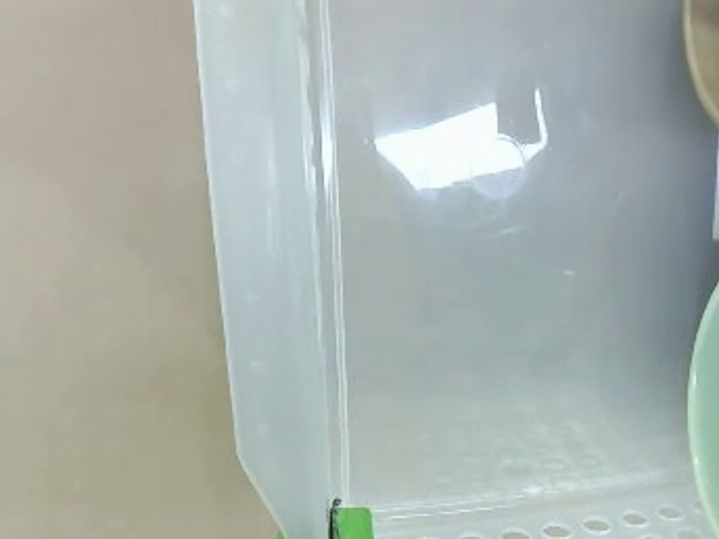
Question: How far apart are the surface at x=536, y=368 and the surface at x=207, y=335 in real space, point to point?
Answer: Between the surface at x=536, y=368 and the surface at x=207, y=335, the distance is 10cm.

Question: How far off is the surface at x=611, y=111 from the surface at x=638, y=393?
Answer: The distance of the surface at x=638, y=393 from the surface at x=611, y=111 is about 8cm.

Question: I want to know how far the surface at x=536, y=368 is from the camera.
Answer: From the lens, the surface at x=536, y=368 is about 21cm away.

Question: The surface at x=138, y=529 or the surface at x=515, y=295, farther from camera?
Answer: As for the surface at x=138, y=529 and the surface at x=515, y=295, the farther away is the surface at x=138, y=529.

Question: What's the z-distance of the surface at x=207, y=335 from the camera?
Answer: In this image, the depth of the surface at x=207, y=335 is roughly 22cm.

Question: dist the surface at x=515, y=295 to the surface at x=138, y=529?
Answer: The distance of the surface at x=515, y=295 from the surface at x=138, y=529 is about 15cm.

